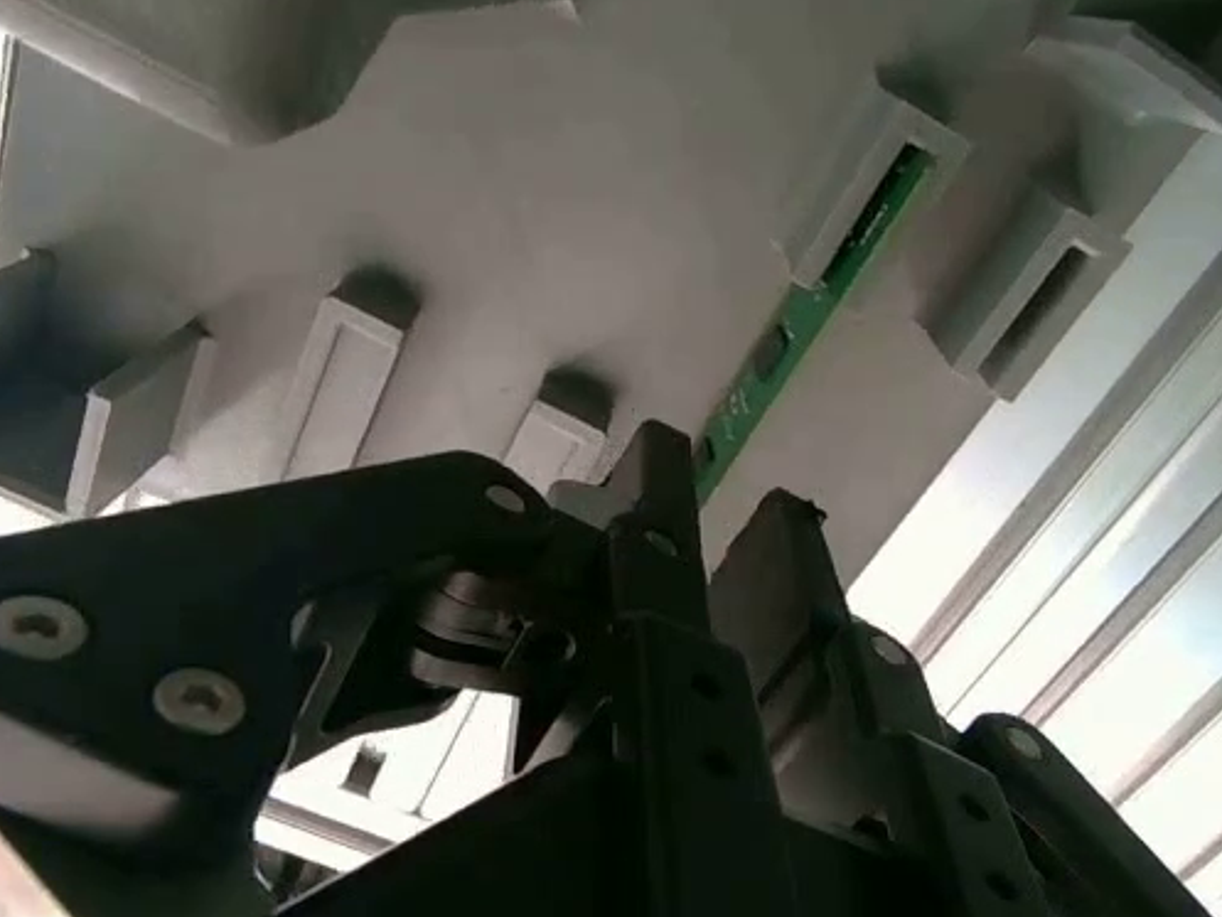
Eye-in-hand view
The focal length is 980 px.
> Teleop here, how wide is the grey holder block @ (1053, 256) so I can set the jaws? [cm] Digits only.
2.2
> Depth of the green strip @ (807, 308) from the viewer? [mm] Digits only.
192
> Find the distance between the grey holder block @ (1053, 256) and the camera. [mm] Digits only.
176
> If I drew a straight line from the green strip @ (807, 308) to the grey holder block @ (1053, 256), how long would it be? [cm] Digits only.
4.5
